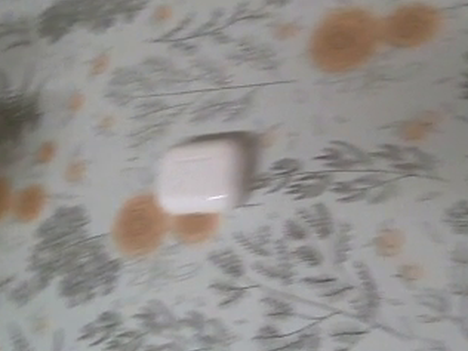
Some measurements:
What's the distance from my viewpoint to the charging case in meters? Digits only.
0.339
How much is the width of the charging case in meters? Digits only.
0.055
